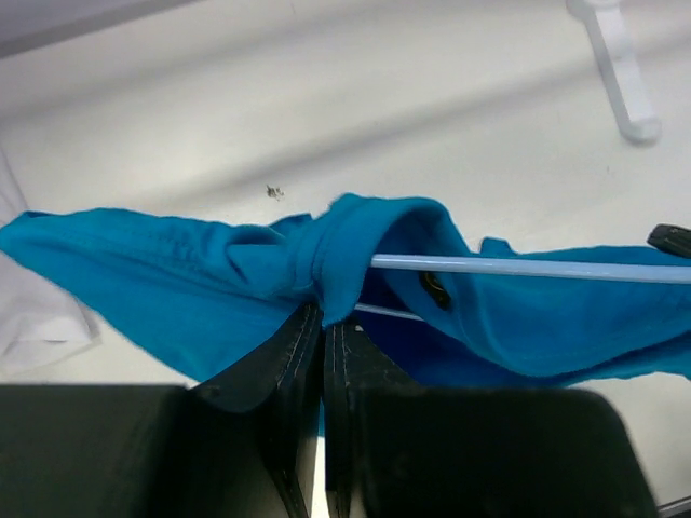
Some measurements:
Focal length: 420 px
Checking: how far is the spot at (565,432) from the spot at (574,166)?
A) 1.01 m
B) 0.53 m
B
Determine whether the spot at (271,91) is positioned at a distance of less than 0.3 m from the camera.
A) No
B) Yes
A
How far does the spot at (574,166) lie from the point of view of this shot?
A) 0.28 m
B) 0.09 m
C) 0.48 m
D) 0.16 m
C
